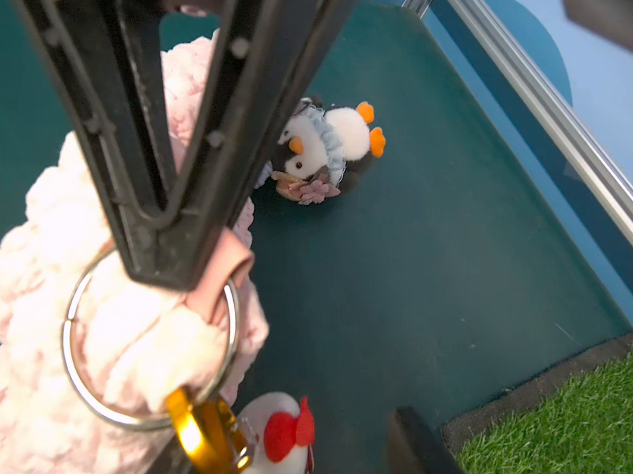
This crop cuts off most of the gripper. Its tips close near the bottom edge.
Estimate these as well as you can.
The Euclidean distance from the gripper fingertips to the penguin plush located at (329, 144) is 27 centimeters.
